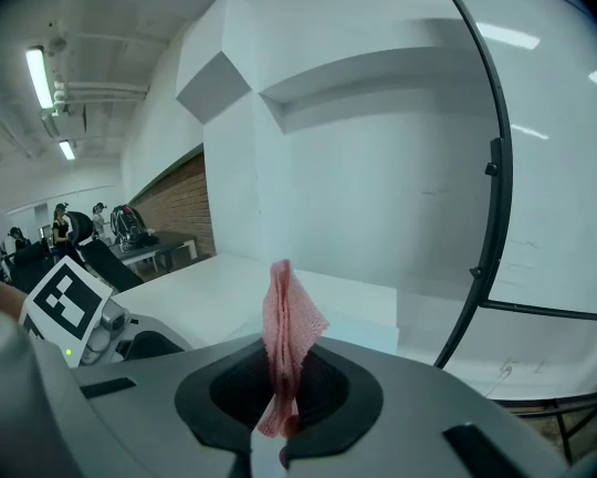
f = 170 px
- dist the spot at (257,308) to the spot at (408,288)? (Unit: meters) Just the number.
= 0.581
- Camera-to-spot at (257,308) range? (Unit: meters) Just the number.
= 0.394
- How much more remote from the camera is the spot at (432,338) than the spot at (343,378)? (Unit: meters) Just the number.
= 0.492
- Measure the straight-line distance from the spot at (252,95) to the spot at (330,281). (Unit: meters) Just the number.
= 0.792
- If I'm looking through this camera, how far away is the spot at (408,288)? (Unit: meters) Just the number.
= 0.586
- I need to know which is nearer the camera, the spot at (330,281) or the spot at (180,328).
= spot at (180,328)
